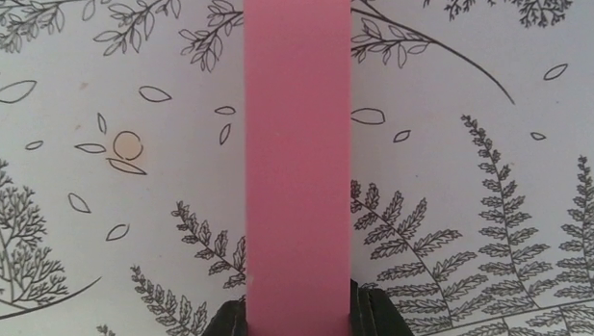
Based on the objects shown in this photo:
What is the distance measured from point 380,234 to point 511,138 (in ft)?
0.123

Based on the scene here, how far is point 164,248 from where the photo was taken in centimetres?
10.1

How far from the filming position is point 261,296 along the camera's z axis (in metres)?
0.083

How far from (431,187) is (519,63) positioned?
34 mm

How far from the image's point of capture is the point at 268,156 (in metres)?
0.082

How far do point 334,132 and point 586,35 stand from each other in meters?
0.064

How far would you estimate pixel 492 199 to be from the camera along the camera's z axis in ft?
0.320

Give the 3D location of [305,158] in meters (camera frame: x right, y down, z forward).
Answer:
(0.002, -0.002, 0.083)

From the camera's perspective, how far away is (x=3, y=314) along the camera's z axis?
103 mm

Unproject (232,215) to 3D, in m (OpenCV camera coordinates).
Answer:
(-0.016, 0.011, 0.100)

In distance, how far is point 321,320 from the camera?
83 millimetres

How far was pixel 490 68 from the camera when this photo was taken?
0.317 feet

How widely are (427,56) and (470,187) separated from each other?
0.032 meters

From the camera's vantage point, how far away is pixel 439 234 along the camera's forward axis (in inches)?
3.87

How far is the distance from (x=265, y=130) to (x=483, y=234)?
57mm

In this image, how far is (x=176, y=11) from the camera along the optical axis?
9.9 centimetres

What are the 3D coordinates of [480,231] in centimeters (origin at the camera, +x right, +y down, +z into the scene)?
(4.3, 1.5, 9.8)

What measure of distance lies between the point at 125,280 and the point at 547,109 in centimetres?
10.9
